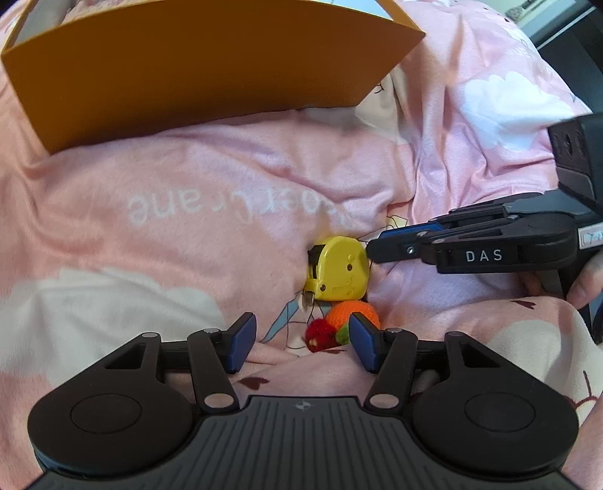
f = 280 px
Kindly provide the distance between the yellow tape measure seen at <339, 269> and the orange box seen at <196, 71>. Around 15.9 cm.
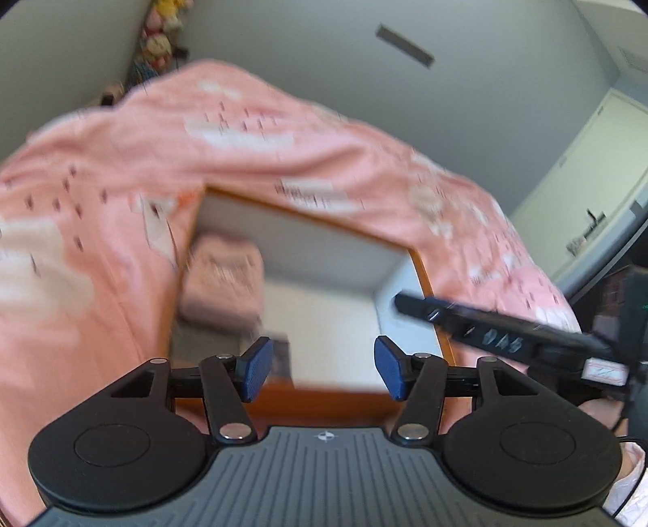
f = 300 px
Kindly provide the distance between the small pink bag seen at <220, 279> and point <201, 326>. Around 5.4 cm.
